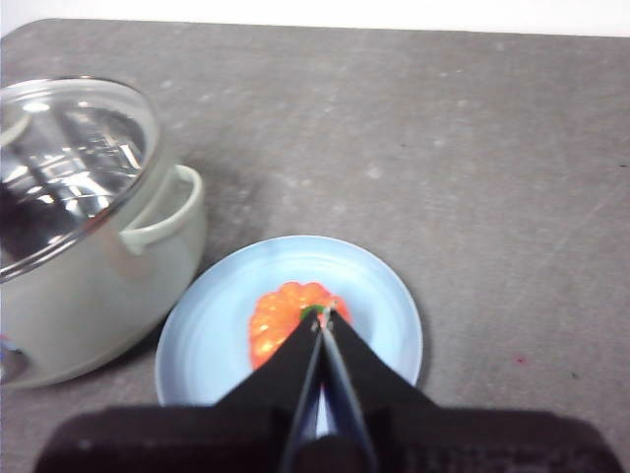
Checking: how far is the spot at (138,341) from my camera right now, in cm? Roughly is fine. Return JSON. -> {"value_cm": 35}
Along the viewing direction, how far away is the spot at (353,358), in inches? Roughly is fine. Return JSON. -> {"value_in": 4}
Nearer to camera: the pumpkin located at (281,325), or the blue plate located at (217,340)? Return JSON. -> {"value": "pumpkin"}
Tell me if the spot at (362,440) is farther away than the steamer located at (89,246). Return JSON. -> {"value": false}
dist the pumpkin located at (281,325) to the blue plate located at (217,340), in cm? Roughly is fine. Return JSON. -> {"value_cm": 9}
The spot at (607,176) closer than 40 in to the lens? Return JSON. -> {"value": true}
